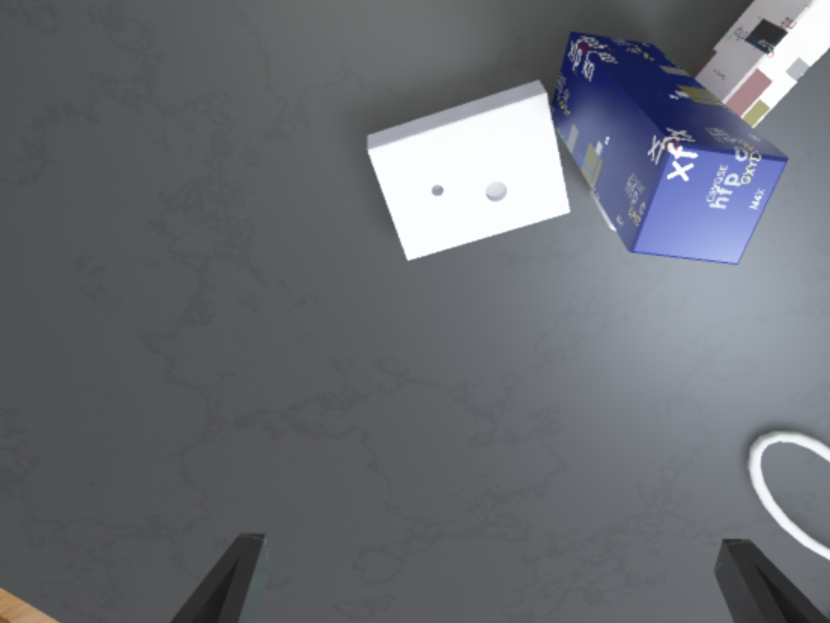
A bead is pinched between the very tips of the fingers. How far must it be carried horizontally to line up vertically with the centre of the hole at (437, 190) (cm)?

0.4

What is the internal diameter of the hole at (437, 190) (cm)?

0.5

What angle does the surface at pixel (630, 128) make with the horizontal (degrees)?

90

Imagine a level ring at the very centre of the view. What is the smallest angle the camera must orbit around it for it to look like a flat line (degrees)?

56

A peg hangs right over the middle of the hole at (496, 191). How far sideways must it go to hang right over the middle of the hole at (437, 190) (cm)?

2.0

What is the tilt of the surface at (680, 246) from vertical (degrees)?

90

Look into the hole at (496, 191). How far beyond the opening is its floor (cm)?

0.5

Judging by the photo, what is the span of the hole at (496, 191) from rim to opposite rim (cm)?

0.8

